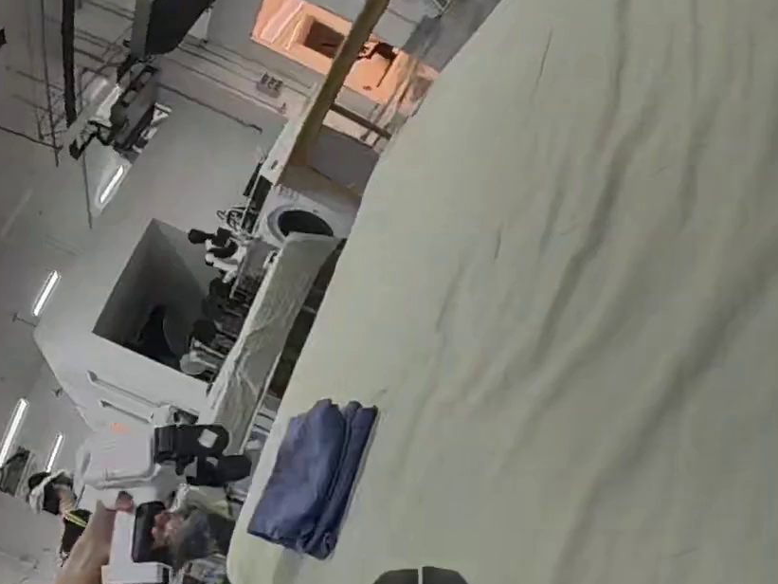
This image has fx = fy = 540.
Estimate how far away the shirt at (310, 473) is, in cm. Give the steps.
Actual span ≈ 16.2 cm
Opposite edges: (285, 548), (334, 403)
Span in pixels = √((334 − 285)² + (548 − 403)²) = 153 px
Distance = focal length × actual span / span in pixels = 540 × 16.2 / 153 = 57.2 cm
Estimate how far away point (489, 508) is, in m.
0.300
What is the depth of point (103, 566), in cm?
58.6
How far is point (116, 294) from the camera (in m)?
6.406
